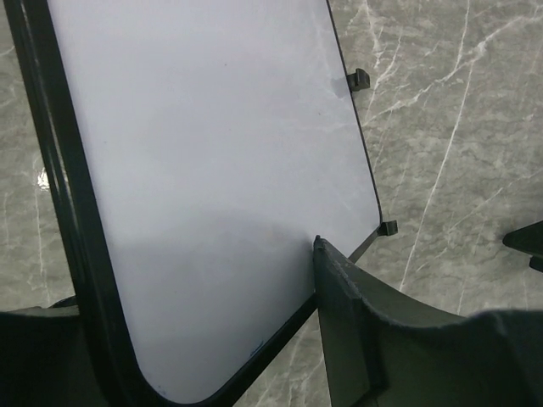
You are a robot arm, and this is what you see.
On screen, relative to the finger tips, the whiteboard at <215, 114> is higher.
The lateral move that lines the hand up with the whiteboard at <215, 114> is 1.5 cm to the left.
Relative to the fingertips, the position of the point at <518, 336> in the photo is lower.
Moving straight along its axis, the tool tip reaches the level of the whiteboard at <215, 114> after 2.5 cm.
